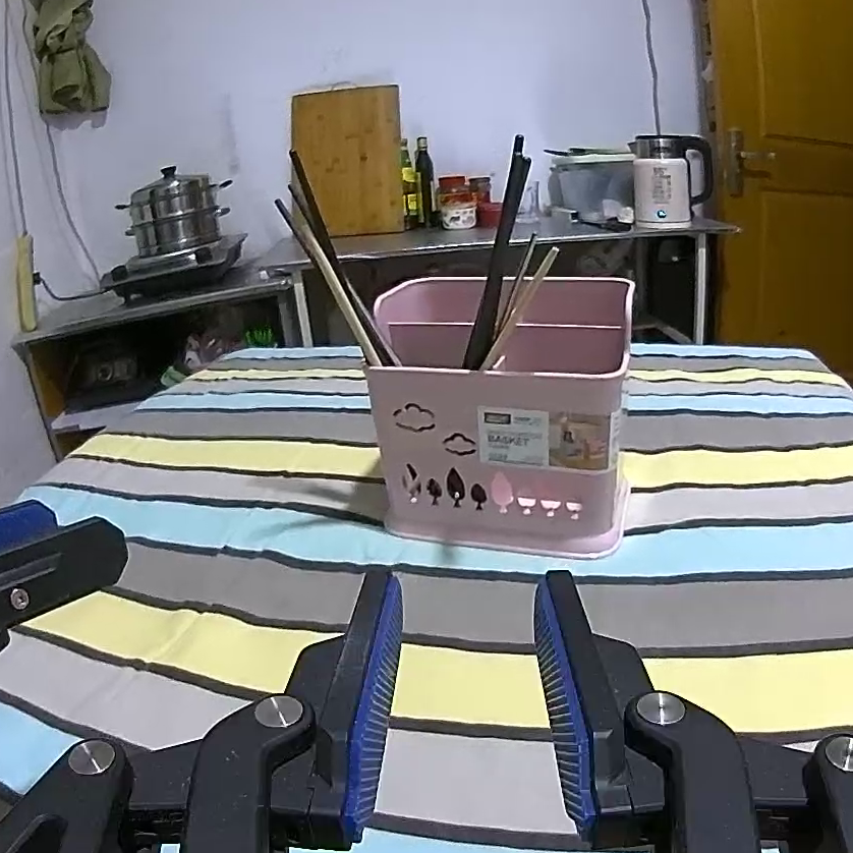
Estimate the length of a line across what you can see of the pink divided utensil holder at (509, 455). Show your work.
True size ≈ 13.7 cm
Edges: (372, 411), (620, 418)
Size in pixels = √((620 − 372)² + (418 − 411)²) = 248 px
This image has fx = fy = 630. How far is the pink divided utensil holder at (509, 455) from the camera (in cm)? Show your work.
Distance from the camera = focal length × true size / size in pixels = 630 × 13.7 / 248 = 34.8 cm
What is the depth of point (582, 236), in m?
1.379
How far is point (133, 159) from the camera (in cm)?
153.9
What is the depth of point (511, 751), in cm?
23.1
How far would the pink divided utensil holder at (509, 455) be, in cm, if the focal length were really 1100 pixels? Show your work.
Distance from the camera = focal length × true size / size in pixels = 1100 × 13.7 / 248 = 60.8 cm
